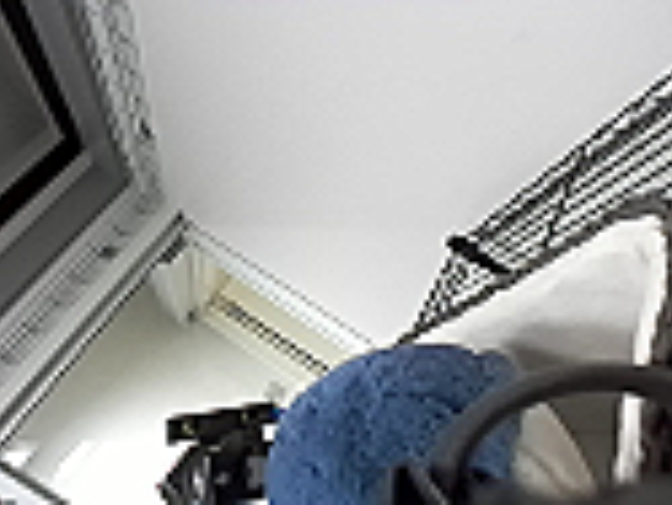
(1) For my depth test, please say which of the spot at pixel column 40, row 115 and the spot at pixel column 346, row 67 is the farther object.
Solution: spot at pixel column 40, row 115
(2) Checking: how far is the spot at pixel column 206, row 179 from my camera right now? In cm, please. No need to be exact.
Solution: 131
(3) Depth reading at the spot at pixel column 88, row 174? In cm, please. No need to be exact.
Solution: 157
(4) depth of the spot at pixel column 18, row 88
In cm, please. No need to be exact.
Solution: 142
(5) How far back from the lens is the spot at pixel column 190, row 179? In cm, please. No need to be exact.
Solution: 137
(6) Roughly how far is the spot at pixel column 282, row 67 from the spot at pixel column 18, row 88 in the actual scene? In cm, please. No need to be exact.
Solution: 105
(7) For this image, determine the depth of the spot at pixel column 282, row 67. In cm, please. No need to be exact.
Solution: 81
